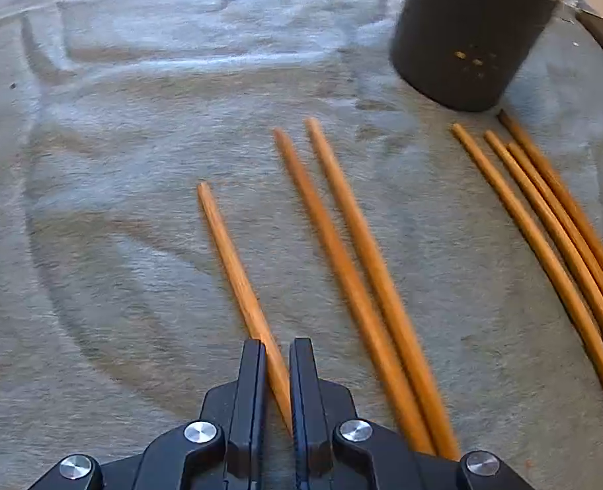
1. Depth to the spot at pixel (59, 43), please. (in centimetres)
Around 20.4 cm.
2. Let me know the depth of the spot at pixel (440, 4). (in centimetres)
Around 16.4 cm.
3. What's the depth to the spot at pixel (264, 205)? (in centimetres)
Around 16.3 cm.
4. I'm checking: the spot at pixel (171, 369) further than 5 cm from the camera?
Yep.
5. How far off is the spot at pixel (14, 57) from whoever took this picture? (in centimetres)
Around 19.6 cm.
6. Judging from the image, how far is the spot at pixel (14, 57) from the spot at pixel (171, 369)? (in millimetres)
Around 228 mm.
